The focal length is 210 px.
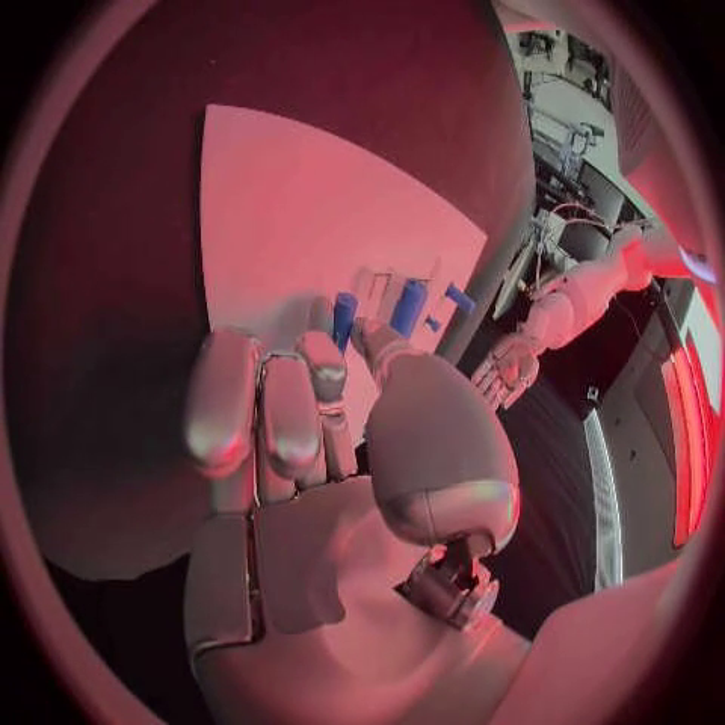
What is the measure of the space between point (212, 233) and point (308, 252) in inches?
2.28

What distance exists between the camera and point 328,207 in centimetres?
10.8

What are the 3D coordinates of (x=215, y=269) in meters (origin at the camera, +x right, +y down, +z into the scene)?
(-0.072, -0.038, 0.084)

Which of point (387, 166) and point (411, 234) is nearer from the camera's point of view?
point (387, 166)

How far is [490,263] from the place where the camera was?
15.08 inches

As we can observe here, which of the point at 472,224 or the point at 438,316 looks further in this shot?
the point at 438,316

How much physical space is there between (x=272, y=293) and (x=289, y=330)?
0.03 meters

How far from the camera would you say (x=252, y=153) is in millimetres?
67

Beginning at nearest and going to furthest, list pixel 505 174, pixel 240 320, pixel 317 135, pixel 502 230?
1. pixel 317 135
2. pixel 240 320
3. pixel 505 174
4. pixel 502 230

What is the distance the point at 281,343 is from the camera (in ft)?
0.46

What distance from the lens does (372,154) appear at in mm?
103

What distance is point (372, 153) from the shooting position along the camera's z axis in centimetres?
10.3

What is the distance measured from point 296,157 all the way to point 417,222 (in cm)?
12.1

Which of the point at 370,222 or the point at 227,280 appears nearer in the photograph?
the point at 227,280

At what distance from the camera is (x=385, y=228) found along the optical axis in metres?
0.15

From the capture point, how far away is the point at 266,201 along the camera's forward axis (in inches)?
3.32

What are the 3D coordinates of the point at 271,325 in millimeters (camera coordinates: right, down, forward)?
(-57, -19, 126)

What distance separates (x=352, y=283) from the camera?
0.15m

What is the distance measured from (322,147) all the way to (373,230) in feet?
0.21

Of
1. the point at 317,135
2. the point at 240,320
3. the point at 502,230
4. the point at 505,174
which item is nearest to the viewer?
the point at 317,135

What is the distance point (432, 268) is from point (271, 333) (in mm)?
188

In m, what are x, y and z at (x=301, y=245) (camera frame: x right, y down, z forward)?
(-0.033, -0.056, 0.111)

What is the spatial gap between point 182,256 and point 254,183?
4.4 centimetres
